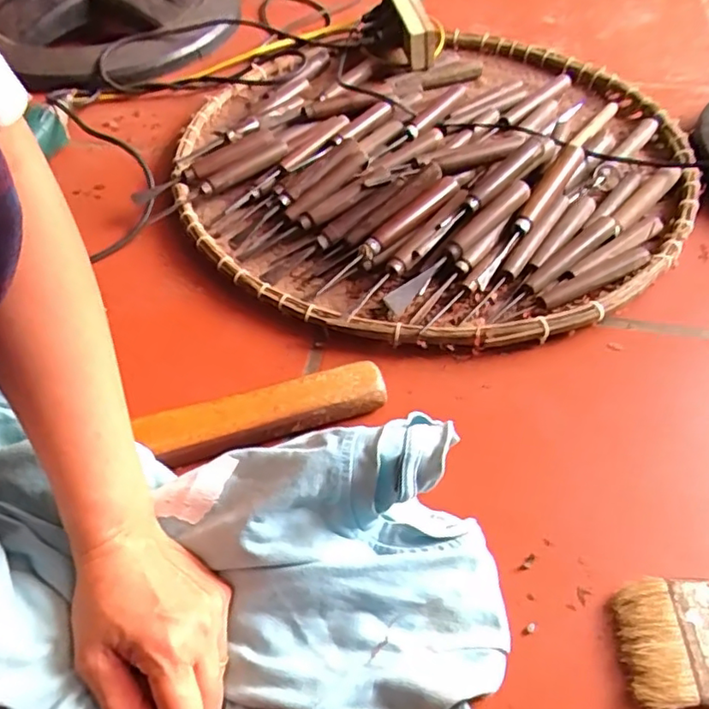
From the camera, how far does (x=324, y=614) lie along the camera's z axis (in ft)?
1.148

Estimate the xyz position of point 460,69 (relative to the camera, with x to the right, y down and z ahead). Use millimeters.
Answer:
(135, -365, 791)

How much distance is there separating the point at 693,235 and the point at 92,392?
0.536m

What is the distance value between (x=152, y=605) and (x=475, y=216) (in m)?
0.416

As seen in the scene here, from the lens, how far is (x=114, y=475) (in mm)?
339

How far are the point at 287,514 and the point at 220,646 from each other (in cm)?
8.0

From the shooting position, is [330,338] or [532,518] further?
[330,338]

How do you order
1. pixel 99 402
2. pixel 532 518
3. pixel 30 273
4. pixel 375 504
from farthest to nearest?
pixel 532 518 > pixel 375 504 > pixel 99 402 > pixel 30 273

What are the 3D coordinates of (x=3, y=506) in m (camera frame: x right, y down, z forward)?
(-0.218, 0.095, 0.373)

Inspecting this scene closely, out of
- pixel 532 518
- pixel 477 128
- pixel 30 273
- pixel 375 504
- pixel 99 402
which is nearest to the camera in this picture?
pixel 30 273

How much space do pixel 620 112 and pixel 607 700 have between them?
62.1 centimetres

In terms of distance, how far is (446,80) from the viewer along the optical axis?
2.548 feet

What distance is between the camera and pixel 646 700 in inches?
13.45

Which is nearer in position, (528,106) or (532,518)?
(532,518)

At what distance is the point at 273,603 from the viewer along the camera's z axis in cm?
35.1

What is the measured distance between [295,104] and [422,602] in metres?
0.581

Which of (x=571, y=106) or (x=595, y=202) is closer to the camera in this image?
(x=595, y=202)

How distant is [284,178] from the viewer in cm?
62.6

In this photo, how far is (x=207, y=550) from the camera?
0.370 m

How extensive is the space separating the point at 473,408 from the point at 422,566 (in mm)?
154

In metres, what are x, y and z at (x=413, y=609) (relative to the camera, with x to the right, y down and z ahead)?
(0.034, 0.146, 0.351)

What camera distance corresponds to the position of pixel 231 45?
84.6 cm

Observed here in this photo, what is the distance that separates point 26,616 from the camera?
1.088 feet
